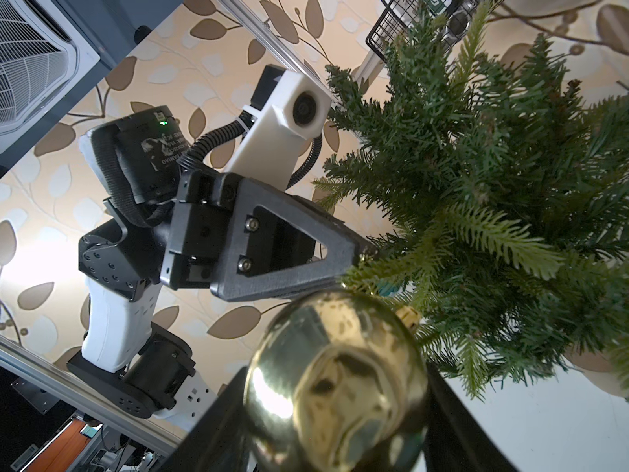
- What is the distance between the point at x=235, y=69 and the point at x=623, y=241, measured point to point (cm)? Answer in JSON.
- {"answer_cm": 92.4}
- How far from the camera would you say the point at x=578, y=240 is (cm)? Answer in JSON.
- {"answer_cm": 19.4}
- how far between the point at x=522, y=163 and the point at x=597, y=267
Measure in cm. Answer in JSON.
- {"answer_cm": 7.9}
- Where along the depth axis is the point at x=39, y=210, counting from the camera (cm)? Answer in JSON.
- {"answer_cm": 70.7}
